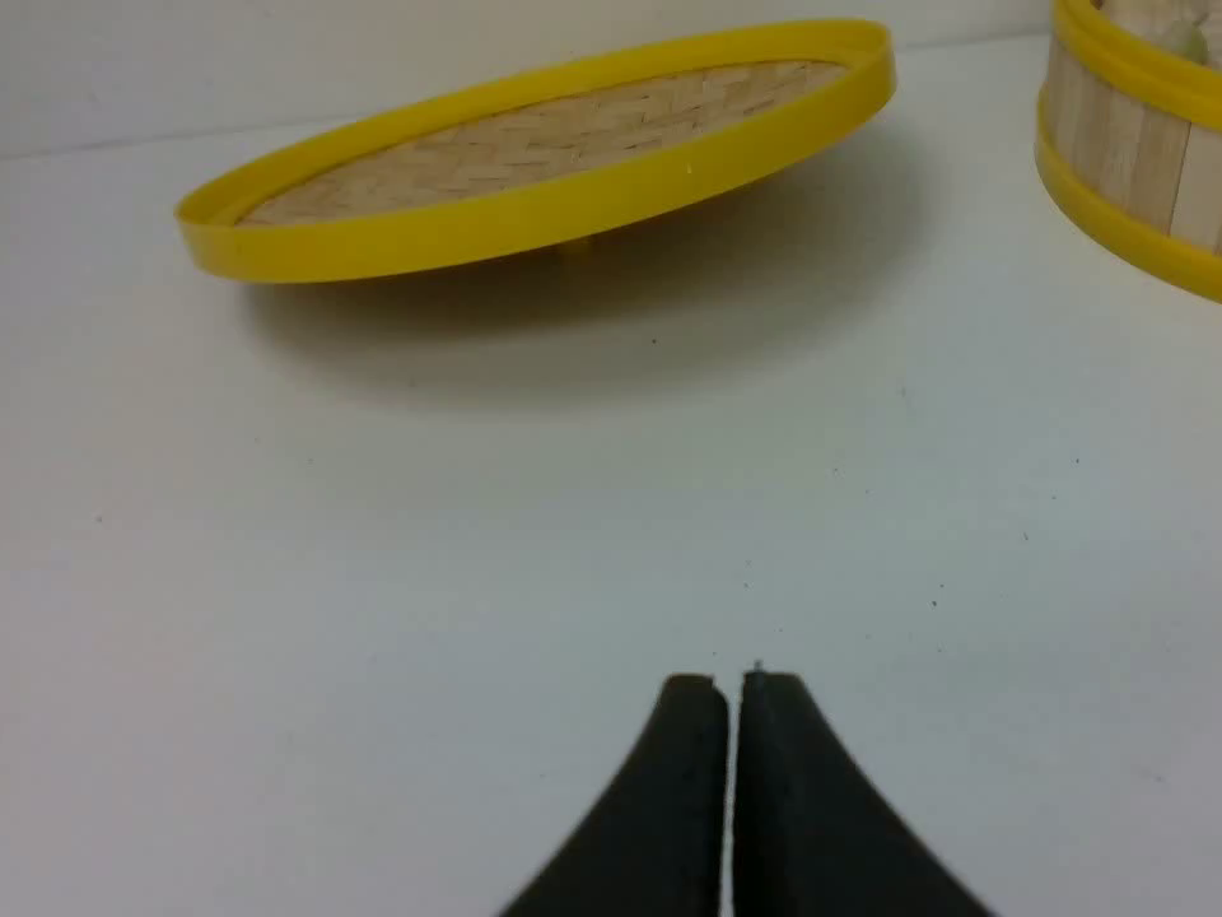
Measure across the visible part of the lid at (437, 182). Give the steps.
Actual size ≈ 22.6 cm
Opposite edges: (187, 242), (893, 75)
Size in pixels = sqrt((893 - 187)^2 + (242 - 75)^2) = 725 px
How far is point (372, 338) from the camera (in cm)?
40.6
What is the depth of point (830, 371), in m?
0.369
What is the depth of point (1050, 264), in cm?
40.6
